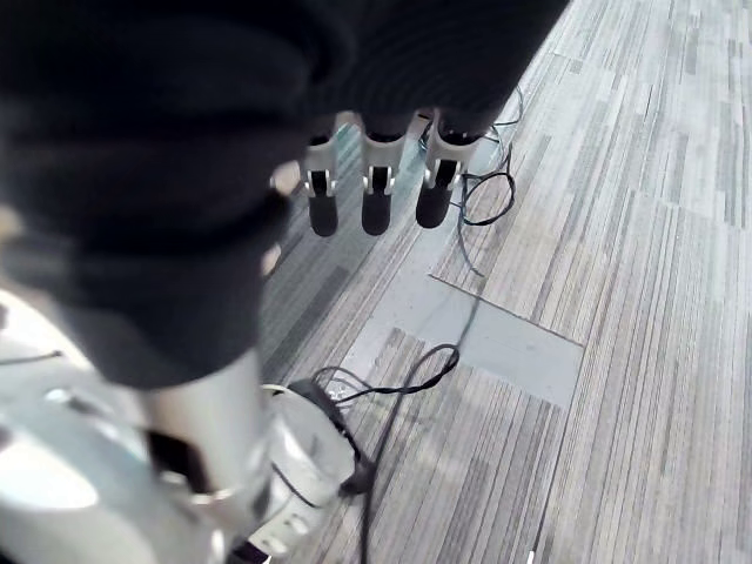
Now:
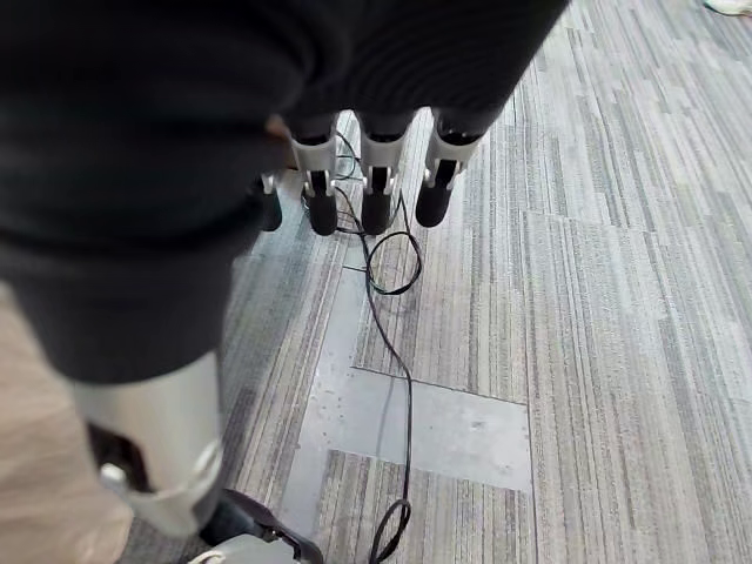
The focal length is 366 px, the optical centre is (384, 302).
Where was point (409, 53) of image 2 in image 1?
on the gripper
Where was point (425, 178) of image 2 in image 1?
on the gripper
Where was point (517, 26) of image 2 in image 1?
on the gripper
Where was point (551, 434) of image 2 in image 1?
on the gripper
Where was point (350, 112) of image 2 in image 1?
on the gripper
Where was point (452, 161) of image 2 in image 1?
on the gripper
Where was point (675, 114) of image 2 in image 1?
out of view
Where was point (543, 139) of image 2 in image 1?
on the gripper
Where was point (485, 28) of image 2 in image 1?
on the gripper
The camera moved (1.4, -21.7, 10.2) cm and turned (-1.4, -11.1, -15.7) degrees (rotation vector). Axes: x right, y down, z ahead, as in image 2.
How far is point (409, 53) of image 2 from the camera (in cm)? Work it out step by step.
Match in image 1: it moves with the camera, so can't triangulate
Depth by eye: about 5.9 cm
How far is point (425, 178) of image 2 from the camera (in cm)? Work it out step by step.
Match in image 1: it moves with the camera, so can't triangulate
Depth by eye: about 17.2 cm
